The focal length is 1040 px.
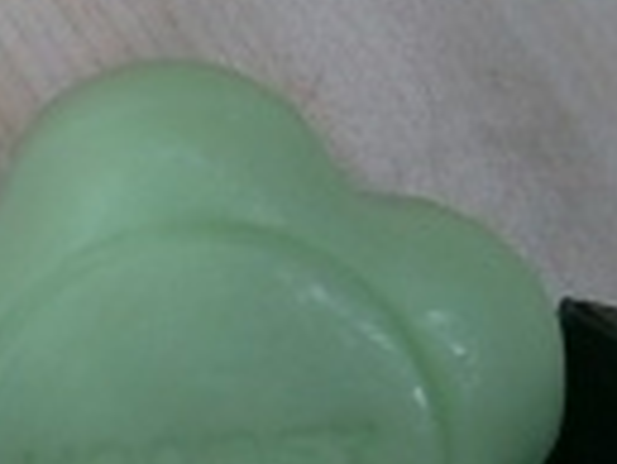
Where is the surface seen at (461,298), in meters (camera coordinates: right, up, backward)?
(0.011, -0.005, -0.087)

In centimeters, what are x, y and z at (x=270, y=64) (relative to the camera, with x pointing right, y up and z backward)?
(-0.5, 1.8, -11.8)

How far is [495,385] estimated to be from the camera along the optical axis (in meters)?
0.09

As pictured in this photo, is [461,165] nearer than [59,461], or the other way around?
[59,461]

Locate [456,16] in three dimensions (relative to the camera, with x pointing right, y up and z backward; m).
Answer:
(0.015, 0.024, -0.123)

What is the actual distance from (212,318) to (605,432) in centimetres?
3.4

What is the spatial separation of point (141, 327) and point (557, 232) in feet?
0.20

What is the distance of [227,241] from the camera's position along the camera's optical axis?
8.1 centimetres

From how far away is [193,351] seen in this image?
0.261 feet

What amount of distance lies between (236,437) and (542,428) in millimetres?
22

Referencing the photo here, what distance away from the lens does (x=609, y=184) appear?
0.421 ft

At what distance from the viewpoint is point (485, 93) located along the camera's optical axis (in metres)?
0.12

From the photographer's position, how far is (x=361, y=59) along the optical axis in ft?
0.40

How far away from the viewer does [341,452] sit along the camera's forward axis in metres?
0.08

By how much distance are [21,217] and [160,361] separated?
0.02 m

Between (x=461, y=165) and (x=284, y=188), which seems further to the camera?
(x=461, y=165)

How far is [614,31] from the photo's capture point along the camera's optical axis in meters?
0.13

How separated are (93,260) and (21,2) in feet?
0.14

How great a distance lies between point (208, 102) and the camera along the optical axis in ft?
0.28
